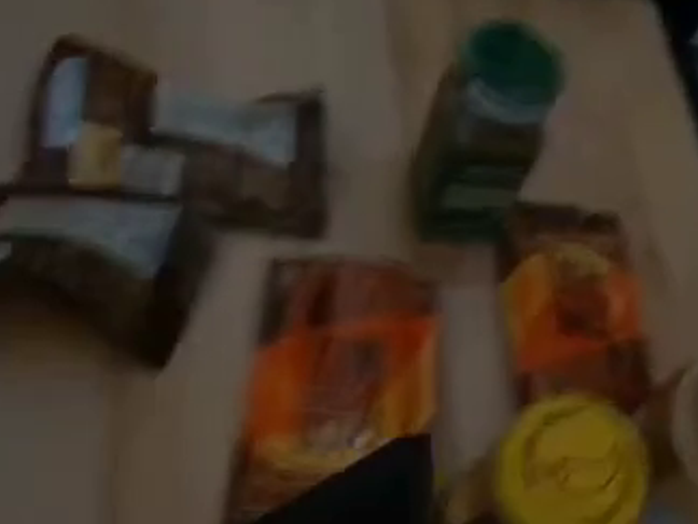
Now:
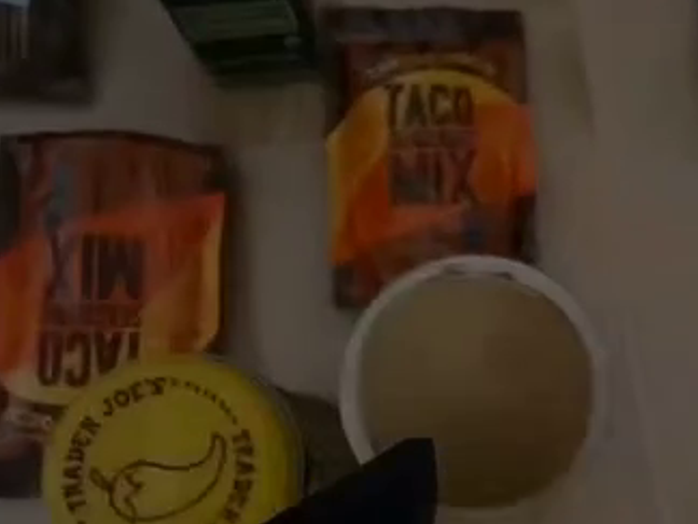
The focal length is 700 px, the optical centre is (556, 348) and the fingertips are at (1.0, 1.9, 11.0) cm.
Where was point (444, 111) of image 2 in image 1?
[584, 275]
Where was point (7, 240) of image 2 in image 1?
[272, 336]
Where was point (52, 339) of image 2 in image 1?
[311, 417]
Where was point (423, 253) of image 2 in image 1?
[580, 373]
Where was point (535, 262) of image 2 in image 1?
[646, 390]
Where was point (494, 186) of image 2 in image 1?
[619, 331]
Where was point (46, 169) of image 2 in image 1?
[310, 286]
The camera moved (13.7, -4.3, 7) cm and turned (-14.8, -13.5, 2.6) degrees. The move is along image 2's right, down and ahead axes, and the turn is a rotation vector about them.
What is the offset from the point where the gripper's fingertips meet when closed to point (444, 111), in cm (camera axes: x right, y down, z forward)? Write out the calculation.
Same point in image 1: (584, 275)
Lens distortion: small
Without the rotation = (584, 275) rotated by (14.8, 13.5, -2.6) degrees = (754, 70)
Parallax in x = 754 - 444 = 310 px
Pixels from centre = 754 - 556 = 198 px
Depth = (focal length × move right - pixels from centre × move ahead) / parallax = (700 × 13.7 - 198 × 7) / 310 = (9590 - 1386) / 310 = 8204 / 310 = 26.5 cm
Right of the camera = (x - centre x) × depth / focal length = (444 - 556) × 26.5 / 700 = -4.2 cm
Down from the camera = (y - centre y) × depth / focal length = (111 - 348) × 26.5 / 700 = -9.0 cm
From the fingertips = (right, down, depth) - fingertips = (-4.2, -9.0, 26.5) - (1.0, 1.9, 11.0) = (-5.2, -10.9, 15.5) cm
If I closed now, would that point be between the fingertips? no
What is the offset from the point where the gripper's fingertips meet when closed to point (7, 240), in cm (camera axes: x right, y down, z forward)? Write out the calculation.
Same point in image 1: (272, 336)
Lens distortion: small
Without the rotation = (272, 336) rotated by (14.8, 13.5, -2.6) degrees = (440, 165)
Parallax in x = 440 - 7 = 433 px
Pixels from centre = 440 - 556 = -116 px
Depth = (focal length × move right - pixels from centre × move ahead) / parallax = (700 × 13.7 - (-116) × 7) / 433 = (9590 - (-812)) / 433 = 10402 / 433 = 24.0 cm
Right of the camera ≈ -19.1 cm
Down from the camera ≈ -3.8 cm
From the fingertips = (right, down, depth) - fingertips = (-19.1, -3.8, 24.0) - (1.0, 1.9, 11.0) = (-20.1, -5.7, 13.0) cm
If I closed now, would that point be between the fingertips? no
